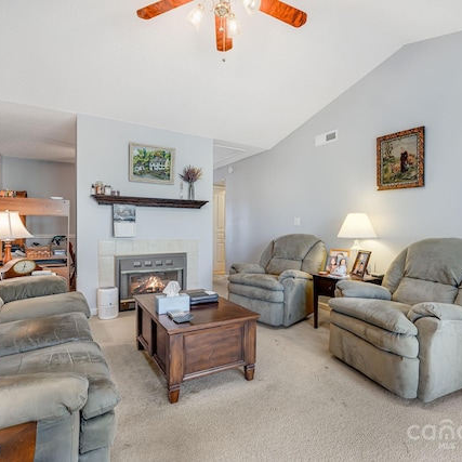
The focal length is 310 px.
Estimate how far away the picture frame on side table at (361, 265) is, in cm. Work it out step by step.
Edges: (364, 250), (358, 277)
Actual size across the view ≈ 31.2 cm
Size in pixels = √((364 − 358)² + (277 − 250)²) = 28 px
Depth = focal length × actual size / size in pixels = 310 × 31.2 / 28 = 345.4 cm
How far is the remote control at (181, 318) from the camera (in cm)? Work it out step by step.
Edges: (168, 317), (192, 315)
Actual size across the view ≈ 17.0 cm
Size in pixels = √((192 − 168)² + (317 − 315)²) = 24 px
Depth = focal length × actual size / size in pixels = 310 × 17.0 / 24 = 219.6 cm
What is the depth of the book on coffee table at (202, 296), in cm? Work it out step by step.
Edges: (189, 298), (218, 294)
Actual size across the view ≈ 25.8 cm
Size in pixels = √((218 − 189)² + (298 − 294)²) = 29 px
Depth = focal length × actual size / size in pixels = 310 × 25.8 / 29 = 275.8 cm
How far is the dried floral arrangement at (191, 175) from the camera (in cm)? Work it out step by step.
Edges: (179, 174), (202, 174)
Actual size across the view ≈ 33.9 cm
Size in pixels = 202 − 179 = 23 px
Depth = focal length × actual size / size in pixels = 310 × 33.9 / 23 = 456.9 cm
